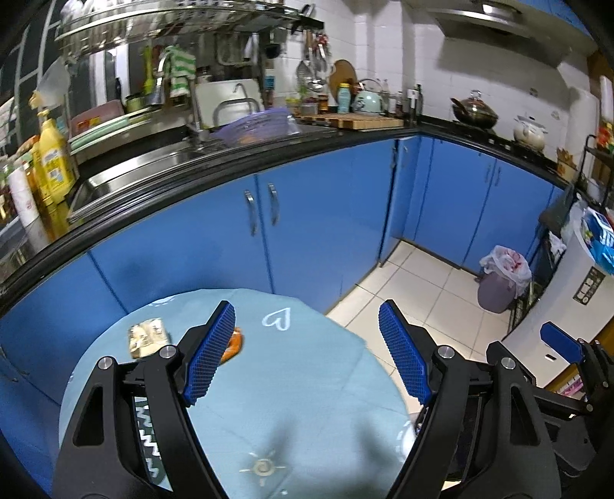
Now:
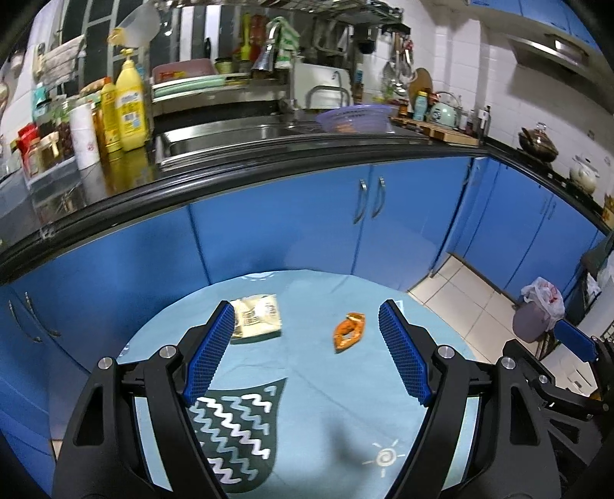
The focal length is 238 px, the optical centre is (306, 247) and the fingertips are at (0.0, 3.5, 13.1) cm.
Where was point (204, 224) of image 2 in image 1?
[107, 263]
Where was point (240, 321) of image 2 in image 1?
[138, 343]
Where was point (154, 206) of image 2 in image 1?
[69, 254]
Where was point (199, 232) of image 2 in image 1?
[103, 271]
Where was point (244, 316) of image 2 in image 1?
[141, 339]
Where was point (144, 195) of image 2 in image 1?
[62, 246]
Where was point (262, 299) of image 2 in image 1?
[151, 323]
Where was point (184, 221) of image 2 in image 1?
[90, 263]
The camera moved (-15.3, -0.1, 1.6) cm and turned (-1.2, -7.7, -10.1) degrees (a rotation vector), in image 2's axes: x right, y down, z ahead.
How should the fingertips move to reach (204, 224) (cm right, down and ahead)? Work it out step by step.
Match in image 1: (107, 263)
Lens distortion: too large to triangulate
Depth: about 33.1 cm
Right of the camera: about -15.2 cm
Down from the camera: about -3.4 cm
Offset = (right, down, depth) - fingertips = (-15.2, -3.4, 33.1) - (0.0, 3.5, 13.1) = (-15.2, -6.9, 20.0) cm
Would closing now pinch that exact spot? no
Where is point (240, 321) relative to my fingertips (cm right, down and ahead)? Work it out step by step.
Match in image 1: (138, 343)
Lens distortion: too large to triangulate
Depth: about 30.2 cm
Right of the camera: about -8.9 cm
Down from the camera: about 10.0 cm
Offset = (right, down, depth) - fingertips = (-8.9, 10.0, 30.2) - (0.0, 3.5, 13.1) = (-8.9, 6.5, 17.1) cm
Would closing now pinch that exact spot? no
